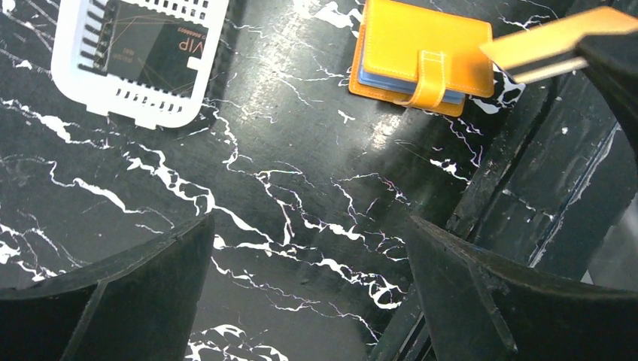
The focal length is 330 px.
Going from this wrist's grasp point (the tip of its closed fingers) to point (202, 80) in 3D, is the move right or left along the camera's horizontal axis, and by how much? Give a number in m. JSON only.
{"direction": "left", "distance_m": 0.079}

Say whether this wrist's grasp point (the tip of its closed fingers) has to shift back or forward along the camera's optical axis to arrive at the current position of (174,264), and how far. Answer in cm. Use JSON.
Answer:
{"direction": "back", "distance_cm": 4.2}

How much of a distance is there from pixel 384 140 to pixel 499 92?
11.3 centimetres

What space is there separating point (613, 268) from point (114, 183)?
48.1 centimetres

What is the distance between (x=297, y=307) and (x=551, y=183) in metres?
0.269

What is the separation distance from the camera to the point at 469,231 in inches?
12.29

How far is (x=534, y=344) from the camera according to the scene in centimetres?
6.3

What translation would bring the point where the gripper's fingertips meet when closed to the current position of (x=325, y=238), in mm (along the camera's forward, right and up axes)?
(150, 14, -33)

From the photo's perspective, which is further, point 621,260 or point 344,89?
point 621,260

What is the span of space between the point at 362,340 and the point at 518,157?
0.230m

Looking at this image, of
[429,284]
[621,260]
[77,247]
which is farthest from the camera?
[621,260]

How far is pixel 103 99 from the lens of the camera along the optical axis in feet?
0.762

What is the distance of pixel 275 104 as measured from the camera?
11.06 inches

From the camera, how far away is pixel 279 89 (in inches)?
11.00

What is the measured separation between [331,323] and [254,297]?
78 mm

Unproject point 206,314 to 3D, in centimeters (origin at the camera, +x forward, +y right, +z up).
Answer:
(30.2, -10.0, -12.3)

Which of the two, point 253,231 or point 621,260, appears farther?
point 621,260

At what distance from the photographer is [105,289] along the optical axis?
0.072 meters

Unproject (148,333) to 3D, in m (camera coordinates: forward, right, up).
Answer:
(0.091, -0.046, -0.042)

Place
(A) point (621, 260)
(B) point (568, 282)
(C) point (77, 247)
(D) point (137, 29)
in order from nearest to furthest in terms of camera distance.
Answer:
(B) point (568, 282) < (D) point (137, 29) < (C) point (77, 247) < (A) point (621, 260)

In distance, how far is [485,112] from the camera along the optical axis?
29.3 cm

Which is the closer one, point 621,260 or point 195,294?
point 195,294

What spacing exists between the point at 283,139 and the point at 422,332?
0.233 metres

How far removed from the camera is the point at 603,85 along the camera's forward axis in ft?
0.580

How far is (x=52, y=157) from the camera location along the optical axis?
10.80 inches

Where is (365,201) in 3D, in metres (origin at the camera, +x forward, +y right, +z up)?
(0.298, 0.048, -0.017)

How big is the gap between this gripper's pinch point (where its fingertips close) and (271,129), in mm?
153
